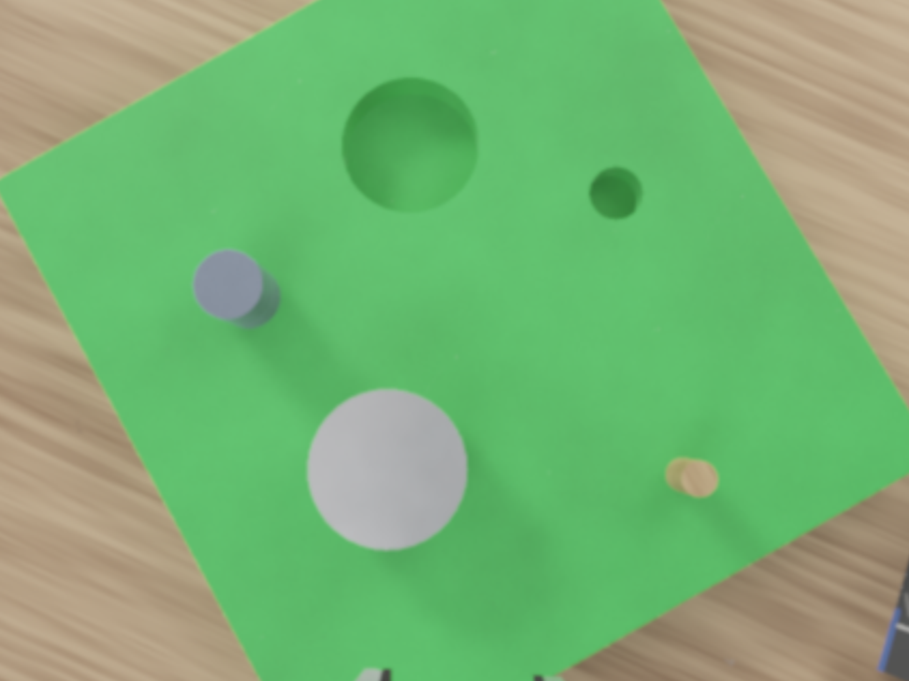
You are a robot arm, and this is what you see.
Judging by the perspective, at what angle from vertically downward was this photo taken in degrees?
Approx. 6 deg
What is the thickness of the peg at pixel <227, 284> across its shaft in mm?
Approx. 16 mm
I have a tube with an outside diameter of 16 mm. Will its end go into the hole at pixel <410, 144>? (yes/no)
Yes
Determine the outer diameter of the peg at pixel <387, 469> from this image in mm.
Approx. 36 mm
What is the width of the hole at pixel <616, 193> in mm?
Approx. 14 mm
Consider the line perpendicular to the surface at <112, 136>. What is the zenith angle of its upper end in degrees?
Approx. 0 deg
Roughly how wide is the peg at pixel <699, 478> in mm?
Approx. 8 mm
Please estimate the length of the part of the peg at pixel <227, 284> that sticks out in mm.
Approx. 19 mm
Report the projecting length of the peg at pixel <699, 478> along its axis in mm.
Approx. 14 mm
